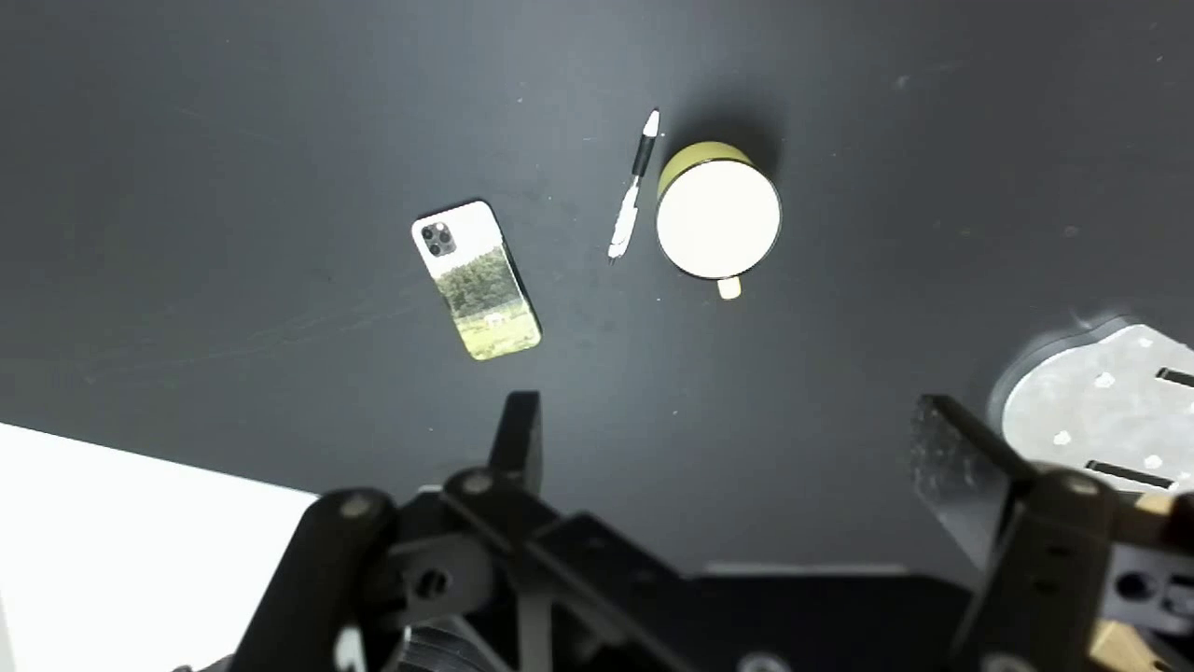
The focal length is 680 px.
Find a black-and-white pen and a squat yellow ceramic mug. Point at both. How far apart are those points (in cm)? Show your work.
Black-and-white pen: at (628, 213), depth ~ 60.3 cm
Squat yellow ceramic mug: at (719, 216), depth ~ 51.3 cm
Difference across the image ~ 6.8 cm
Depth difference = 60.3 - 51.3 = 9.0 cm
Straight-line distance = sqrt(difference across the image**2 + depth difference**2) = sqrt(6.8**2 + 9.0**2) = 11.3 cm
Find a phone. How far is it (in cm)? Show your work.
Position in the image: (458, 234)
Edge pixels: (447, 210), (506, 354)
Apparent size = sqrt((506 - 447)**2 + (354 - 210)**2) = 156 px
True size ~ 15.1 cm
Distance = focal length * true size / apparent size = 680 * 15.1 / 156 = 65.8 cm
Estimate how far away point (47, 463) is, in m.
0.771
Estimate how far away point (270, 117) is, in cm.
57.8
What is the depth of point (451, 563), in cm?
11.4
